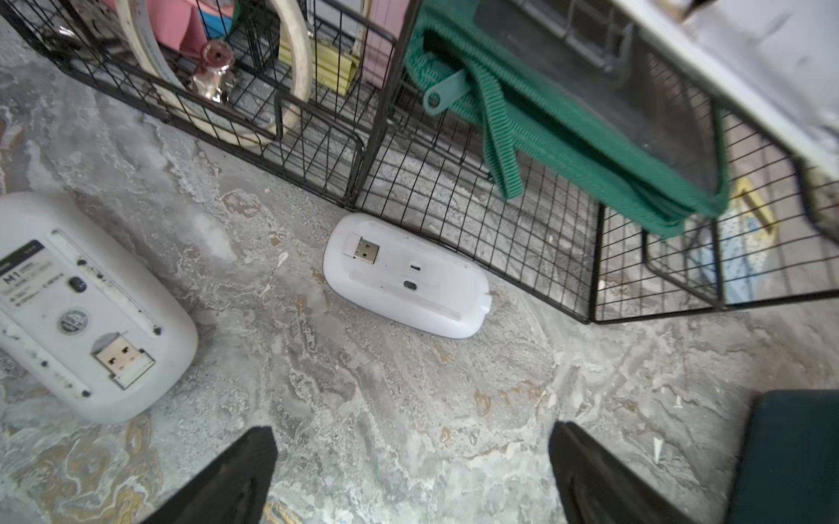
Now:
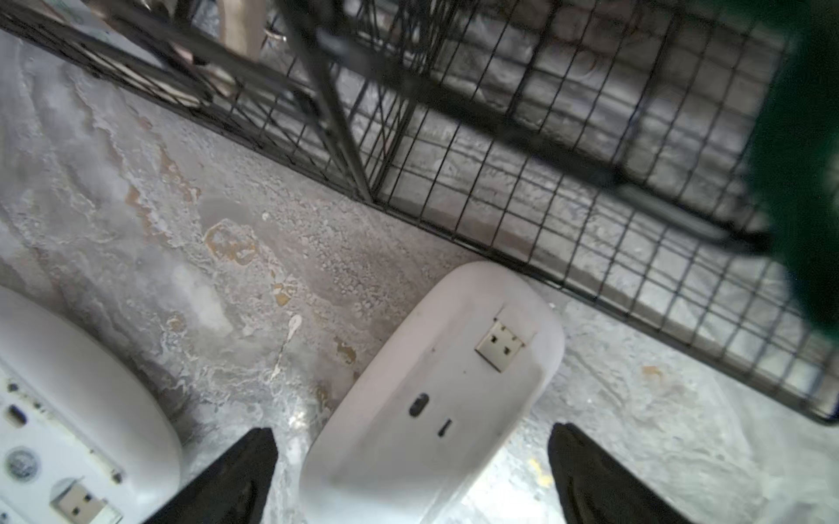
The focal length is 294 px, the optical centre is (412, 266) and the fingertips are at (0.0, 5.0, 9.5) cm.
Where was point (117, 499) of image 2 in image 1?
[153, 349]
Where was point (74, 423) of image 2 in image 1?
[127, 291]
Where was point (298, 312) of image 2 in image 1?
[286, 250]
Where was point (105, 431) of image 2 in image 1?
[150, 300]
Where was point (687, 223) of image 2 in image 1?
[509, 224]
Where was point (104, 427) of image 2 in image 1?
[149, 298]
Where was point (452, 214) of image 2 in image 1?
[397, 217]
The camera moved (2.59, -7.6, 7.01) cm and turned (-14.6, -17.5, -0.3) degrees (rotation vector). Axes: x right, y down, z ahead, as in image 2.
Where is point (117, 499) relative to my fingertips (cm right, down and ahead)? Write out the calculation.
In image 1: (153, 349)
Lens distortion: small
With the camera's turn undone = (153, 349) rotated by (14.6, 17.5, 0.3) degrees = (287, 263)
Disparity in y = 263 - 499 = -236 px
Pixels from centre = 263 - 266 = -3 px
Depth = (focal length * move down - pixels from centre * move ahead) / disparity = (294 * (-7.6) - (-3) * 7.01) / (-236) = (-2234.4 - (-21.03)) / (-236) = -2213.37 / (-236) = 9.4 cm
Right of the camera: about -9.4 cm
Down from the camera: about 7.0 cm
Offset = (right, down, depth) - fingertips = (-9.4, 7.0, 9.4) - (0.0, 5.0, 9.5) = (-9.4, 2.0, -0.1) cm
Between the fingers? no
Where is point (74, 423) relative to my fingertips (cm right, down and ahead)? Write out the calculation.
In image 1: (127, 291)
Lens distortion: small
With the camera's turn undone = (127, 291) rotated by (14.6, 17.5, 0.3) degrees = (263, 217)
Disparity in y = 217 - 423 = -206 px
Pixels from centre = 217 - 266 = -49 px
Depth = (focal length * move down - pixels from centre * move ahead) / disparity = (294 * (-7.6) - (-49) * 7.01) / (-206) = (-2234.4 - (-343.49)) / (-206) = -1890.91 / (-206) = 9.2 cm
Right of the camera: about -10.6 cm
Down from the camera: about 4.6 cm
Offset = (right, down, depth) - fingertips = (-10.6, 4.6, 9.2) - (0.0, 5.0, 9.5) = (-10.6, -0.4, -0.3) cm
Between the fingers? no
